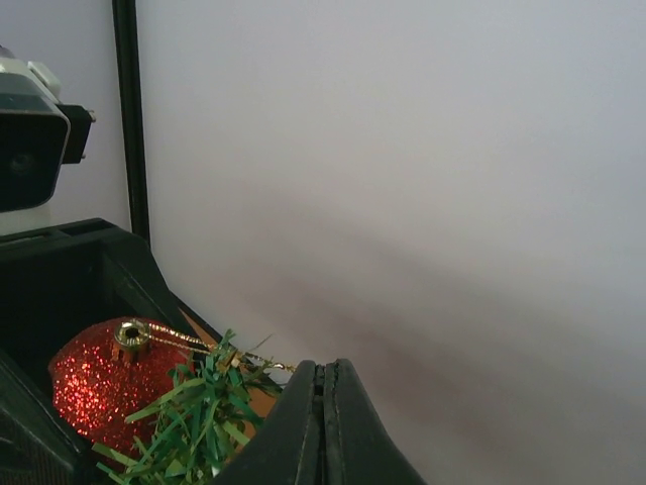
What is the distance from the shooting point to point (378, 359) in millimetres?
532

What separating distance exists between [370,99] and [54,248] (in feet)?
1.178

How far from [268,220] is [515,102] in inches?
14.68

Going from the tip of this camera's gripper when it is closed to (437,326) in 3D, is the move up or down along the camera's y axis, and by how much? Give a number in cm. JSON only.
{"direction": "down", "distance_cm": 6.7}

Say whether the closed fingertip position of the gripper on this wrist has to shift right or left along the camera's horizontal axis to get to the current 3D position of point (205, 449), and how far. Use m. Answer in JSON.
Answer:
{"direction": "left", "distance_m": 0.028}

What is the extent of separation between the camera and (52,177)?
0.467ft

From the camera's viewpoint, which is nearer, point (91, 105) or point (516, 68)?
point (516, 68)

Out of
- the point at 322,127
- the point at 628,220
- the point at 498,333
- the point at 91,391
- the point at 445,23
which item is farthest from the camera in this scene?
the point at 322,127

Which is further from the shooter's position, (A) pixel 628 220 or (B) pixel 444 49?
(B) pixel 444 49

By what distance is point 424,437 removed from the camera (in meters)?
0.515

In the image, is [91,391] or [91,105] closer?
[91,391]

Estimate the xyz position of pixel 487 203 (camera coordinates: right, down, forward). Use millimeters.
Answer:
(160, -36, 382)

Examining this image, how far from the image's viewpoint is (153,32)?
674 mm

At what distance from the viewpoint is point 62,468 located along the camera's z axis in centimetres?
10.3

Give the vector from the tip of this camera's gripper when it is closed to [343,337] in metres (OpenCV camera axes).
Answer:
(0.029, 0.106, 0.468)

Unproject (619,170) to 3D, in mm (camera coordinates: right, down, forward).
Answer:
(234, -55, 308)

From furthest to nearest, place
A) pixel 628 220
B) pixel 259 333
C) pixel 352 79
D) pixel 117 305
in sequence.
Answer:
pixel 259 333, pixel 352 79, pixel 628 220, pixel 117 305

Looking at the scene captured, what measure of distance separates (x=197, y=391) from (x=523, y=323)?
37.6cm

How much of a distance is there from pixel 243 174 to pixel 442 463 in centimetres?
49.1

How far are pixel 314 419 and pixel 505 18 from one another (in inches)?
14.78

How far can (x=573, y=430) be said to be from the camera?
15.16 inches

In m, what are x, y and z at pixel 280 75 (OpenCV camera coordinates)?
(-0.055, -0.215, 0.512)

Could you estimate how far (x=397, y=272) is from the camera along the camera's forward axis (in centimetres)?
47.4

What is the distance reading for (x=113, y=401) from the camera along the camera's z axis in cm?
10.9

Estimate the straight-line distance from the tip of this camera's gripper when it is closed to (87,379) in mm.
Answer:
70

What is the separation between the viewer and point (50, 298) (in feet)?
0.521

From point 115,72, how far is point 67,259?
2.342 ft
